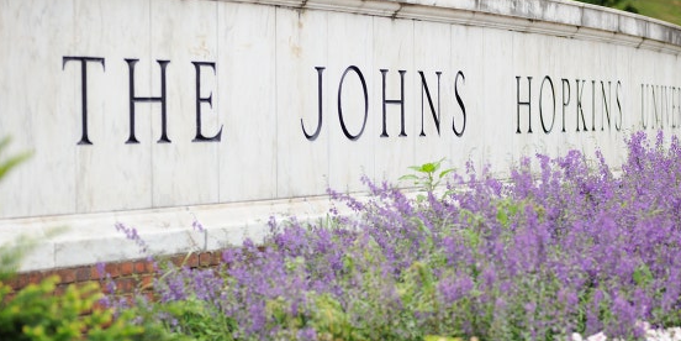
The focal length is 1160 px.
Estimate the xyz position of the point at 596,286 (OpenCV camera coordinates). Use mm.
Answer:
(1162, 523, 5253)

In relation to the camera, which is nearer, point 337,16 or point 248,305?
point 248,305

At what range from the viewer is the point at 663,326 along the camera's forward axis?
499cm

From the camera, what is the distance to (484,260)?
4952 millimetres

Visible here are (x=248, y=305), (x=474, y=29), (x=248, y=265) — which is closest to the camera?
(x=248, y=305)

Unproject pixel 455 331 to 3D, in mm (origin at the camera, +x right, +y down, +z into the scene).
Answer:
(441, 615, 4425)

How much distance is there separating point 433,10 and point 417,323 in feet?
10.6

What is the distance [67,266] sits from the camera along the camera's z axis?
16.4 feet

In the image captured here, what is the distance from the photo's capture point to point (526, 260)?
4.79m

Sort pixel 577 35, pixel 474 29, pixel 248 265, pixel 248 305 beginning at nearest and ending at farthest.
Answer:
pixel 248 305 → pixel 248 265 → pixel 474 29 → pixel 577 35

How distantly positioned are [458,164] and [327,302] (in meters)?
3.28

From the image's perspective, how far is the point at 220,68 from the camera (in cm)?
594

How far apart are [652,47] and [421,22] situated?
4.52 metres

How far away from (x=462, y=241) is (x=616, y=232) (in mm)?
732

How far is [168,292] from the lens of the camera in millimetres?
4905

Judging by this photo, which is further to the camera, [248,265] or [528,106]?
[528,106]

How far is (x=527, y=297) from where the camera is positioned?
15.6 ft

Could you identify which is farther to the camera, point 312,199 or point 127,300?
point 312,199

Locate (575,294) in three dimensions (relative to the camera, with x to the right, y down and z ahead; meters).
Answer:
(0.94, 0.50, 4.64)

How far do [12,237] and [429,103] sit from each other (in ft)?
10.8

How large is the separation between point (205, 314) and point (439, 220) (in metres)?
1.74

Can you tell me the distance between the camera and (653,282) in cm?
486

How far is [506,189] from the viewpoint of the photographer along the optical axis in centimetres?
685
